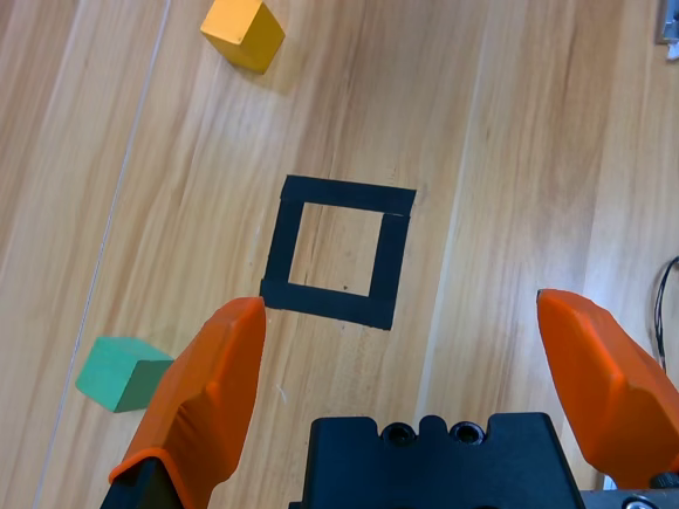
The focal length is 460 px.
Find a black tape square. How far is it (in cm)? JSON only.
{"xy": [395, 259], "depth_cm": 32.5}
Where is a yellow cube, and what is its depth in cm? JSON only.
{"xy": [242, 31], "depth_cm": 33.8}
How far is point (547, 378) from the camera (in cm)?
29.0
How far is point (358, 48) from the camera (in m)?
0.36
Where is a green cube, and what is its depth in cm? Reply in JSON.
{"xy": [123, 372], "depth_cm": 31.5}
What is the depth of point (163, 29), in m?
0.41
